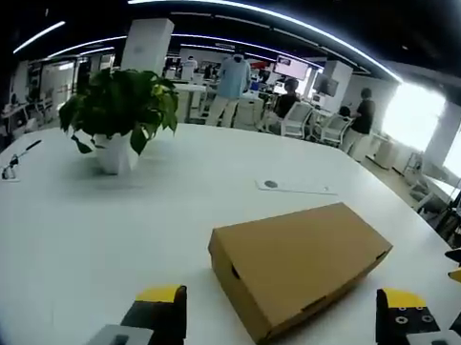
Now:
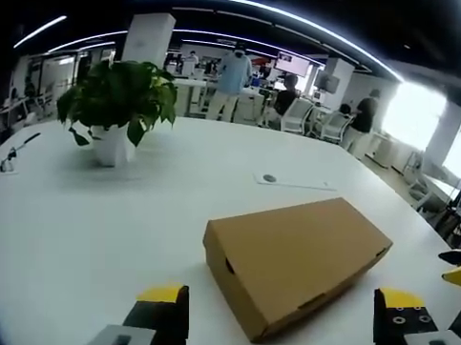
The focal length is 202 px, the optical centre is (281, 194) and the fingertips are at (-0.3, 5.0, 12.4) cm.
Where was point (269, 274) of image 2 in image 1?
[273, 279]
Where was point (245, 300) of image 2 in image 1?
[251, 304]
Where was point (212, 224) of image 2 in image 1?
[216, 232]
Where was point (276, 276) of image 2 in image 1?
[280, 281]
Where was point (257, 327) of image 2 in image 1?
[261, 330]
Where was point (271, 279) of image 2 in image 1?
[275, 284]
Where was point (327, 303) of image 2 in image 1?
[329, 306]
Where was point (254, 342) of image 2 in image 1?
[259, 344]
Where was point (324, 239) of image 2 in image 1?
[325, 244]
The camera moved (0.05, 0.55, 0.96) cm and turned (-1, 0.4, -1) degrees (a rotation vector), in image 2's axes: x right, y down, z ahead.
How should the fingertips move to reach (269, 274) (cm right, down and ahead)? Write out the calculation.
Same point in image 1: (273, 279)
Lens distortion: small
Without the rotation = (273, 279) rotated by (1, -0.4, 1) degrees = (270, 275)
Parallax in x = 270 - 269 = 1 px, too small to triangulate
Depth by eye ≈ 21.8 cm
Right of the camera ≈ -1.4 cm
Down from the camera ≈ 9.1 cm
From the fingertips = (right, down, depth) - fingertips = (-1.4, 9.1, 21.8) - (-0.3, 5.0, 12.4) = (-1.1, 4.1, 9.4) cm
Between the fingers? no
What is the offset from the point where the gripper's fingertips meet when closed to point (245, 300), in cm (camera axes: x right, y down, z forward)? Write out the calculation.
Same point in image 1: (251, 304)
Lens distortion: too large to triangulate
Depth by eye ≈ 19.6 cm
Right of the camera ≈ -3.9 cm
Down from the camera ≈ 11.6 cm
From the fingertips = (right, down, depth) - fingertips = (-3.9, 11.6, 19.6) - (-0.3, 5.0, 12.4) = (-3.6, 6.6, 7.2) cm
Between the fingers? no
